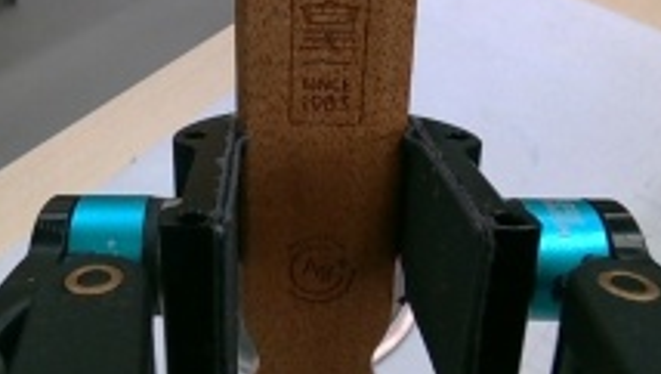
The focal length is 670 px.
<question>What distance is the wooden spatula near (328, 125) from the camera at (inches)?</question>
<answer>3.6 inches</answer>
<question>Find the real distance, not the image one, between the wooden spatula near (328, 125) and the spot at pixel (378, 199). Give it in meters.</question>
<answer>0.013 meters</answer>
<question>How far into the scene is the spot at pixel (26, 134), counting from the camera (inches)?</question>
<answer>51.1 inches</answer>
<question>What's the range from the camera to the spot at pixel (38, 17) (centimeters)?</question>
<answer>155.6 centimeters</answer>
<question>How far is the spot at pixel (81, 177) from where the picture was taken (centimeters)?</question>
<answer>42.7 centimeters</answer>
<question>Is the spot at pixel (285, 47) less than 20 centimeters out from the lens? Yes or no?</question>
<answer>yes</answer>
